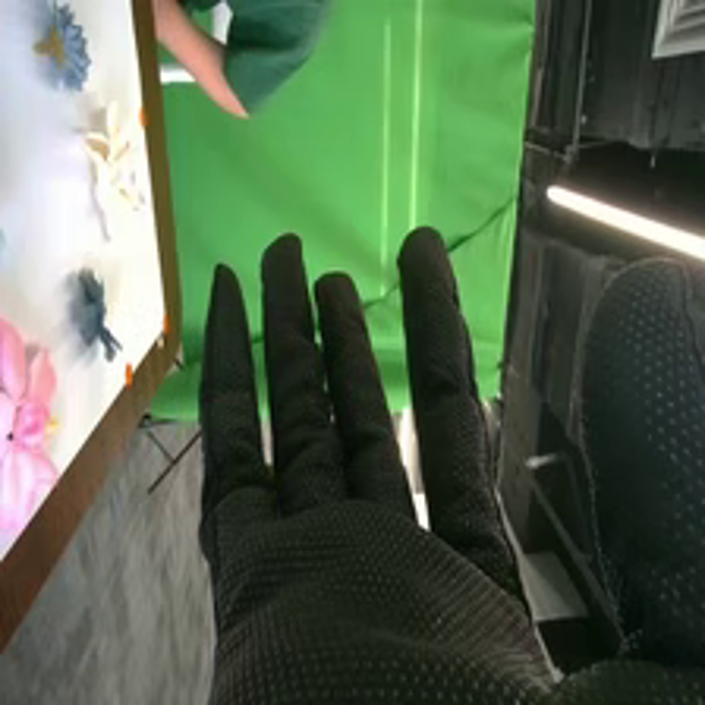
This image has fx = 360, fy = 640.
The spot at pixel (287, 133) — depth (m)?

It's roughly 1.316 metres from the lens.

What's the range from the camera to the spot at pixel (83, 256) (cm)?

Close to 28.5 centimetres.

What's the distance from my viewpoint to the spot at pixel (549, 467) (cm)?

272.6 centimetres.

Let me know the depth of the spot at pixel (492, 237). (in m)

I'd estimate 1.530 metres.

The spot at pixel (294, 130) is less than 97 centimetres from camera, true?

no

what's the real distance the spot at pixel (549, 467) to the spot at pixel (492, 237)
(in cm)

Close to 168.9 centimetres.

